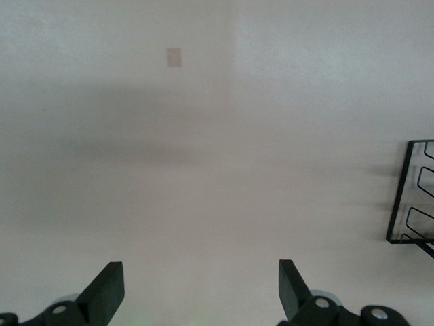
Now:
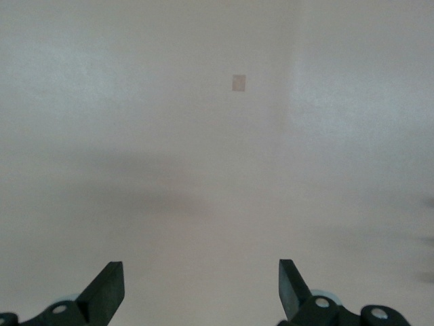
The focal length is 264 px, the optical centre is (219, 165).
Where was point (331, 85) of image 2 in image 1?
[275, 55]
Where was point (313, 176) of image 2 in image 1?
[260, 152]
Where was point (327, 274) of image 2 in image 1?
[277, 240]
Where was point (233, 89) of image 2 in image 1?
[169, 65]
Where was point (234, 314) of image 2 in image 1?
[194, 280]
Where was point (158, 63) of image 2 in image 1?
[80, 38]
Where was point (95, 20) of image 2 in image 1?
out of view
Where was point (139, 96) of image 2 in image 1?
[66, 77]
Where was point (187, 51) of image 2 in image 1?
[111, 22]
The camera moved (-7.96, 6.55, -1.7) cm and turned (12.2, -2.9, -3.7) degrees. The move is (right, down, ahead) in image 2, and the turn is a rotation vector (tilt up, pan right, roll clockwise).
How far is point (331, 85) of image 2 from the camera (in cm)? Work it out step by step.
Same point in image 1: (275, 55)
Lens distortion: small
With the camera's turn undone = (275, 55) rotated by (-12.2, 2.9, 3.7) degrees = (290, 119)
Disparity in x = 290 − 331 = -41 px
Pixels from centre = 290 − 219 = 71 px
Depth = (focal length × move right − pixels from centre × move ahead) ÷ disparity = (264 × (-7.96) − 71 × (-1.7)) ÷ (-41) = (-2101.44 − (-120.7)) ÷ (-41) = -1980.74 ÷ (-41) = 48.3 cm
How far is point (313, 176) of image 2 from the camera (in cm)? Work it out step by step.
Same point in image 1: (260, 152)
Lens distortion: small
With the camera's turn undone = (260, 152) rotated by (-12.2, 2.9, 3.7) degrees = (273, 212)
Disparity in x = 273 − 313 = -40 px
Pixels from centre = 273 − 219 = 54 px
Depth = (focal length × move right − pixels from centre × move ahead) ÷ disparity = (264 × (-7.96) − 54 × (-1.7)) ÷ (-40) = (-2101.44 − (-91.8)) ÷ (-40) = -2009.64 ÷ (-40) = 50.2 cm
